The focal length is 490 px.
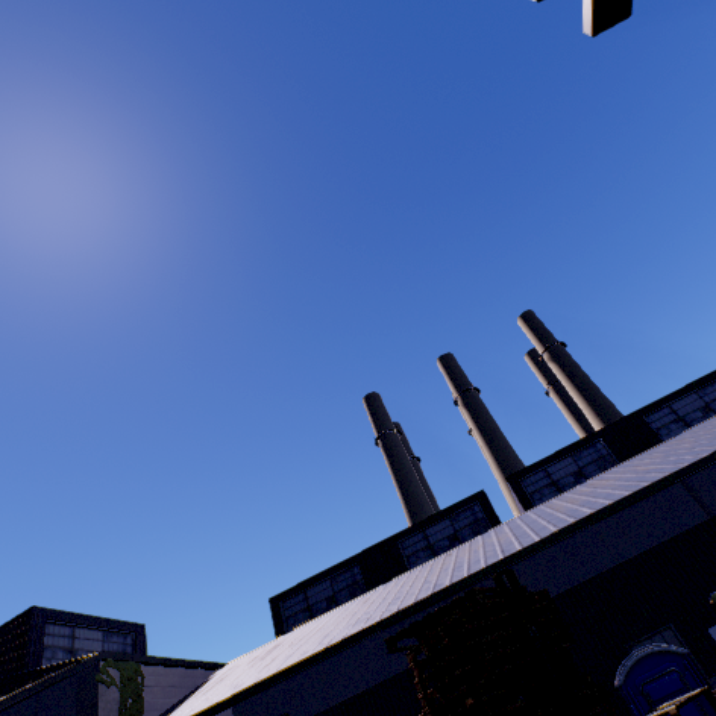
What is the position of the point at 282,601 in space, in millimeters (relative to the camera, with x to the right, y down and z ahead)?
(-3244, 10948, 22036)

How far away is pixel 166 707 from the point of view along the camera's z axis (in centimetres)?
1493

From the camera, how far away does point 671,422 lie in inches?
777

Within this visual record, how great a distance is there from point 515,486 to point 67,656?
17.4 m

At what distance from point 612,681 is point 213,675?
12.9 meters

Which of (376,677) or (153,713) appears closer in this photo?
(153,713)

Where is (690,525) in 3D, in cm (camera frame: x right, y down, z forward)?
(1082, 543, 1491)

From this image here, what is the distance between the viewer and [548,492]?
20.2 metres

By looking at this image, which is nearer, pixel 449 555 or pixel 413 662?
pixel 413 662

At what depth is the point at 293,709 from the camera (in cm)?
1664

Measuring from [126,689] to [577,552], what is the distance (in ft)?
46.4

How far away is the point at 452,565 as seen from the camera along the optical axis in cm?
1388

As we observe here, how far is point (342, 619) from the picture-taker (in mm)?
14529

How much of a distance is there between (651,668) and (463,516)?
11.8 m

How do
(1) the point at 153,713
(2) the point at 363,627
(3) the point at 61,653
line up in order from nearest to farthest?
(2) the point at 363,627, (1) the point at 153,713, (3) the point at 61,653

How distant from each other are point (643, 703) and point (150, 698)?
43.4 feet

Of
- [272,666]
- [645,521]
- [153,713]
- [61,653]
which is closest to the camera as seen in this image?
[272,666]

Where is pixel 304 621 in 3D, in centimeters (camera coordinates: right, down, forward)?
(-222, 1146, 2127)

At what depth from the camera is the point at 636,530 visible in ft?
50.7

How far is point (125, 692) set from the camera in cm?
1391

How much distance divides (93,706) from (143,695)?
1.85 metres

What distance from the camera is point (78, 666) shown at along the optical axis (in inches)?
509

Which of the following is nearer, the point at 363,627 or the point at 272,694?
the point at 363,627
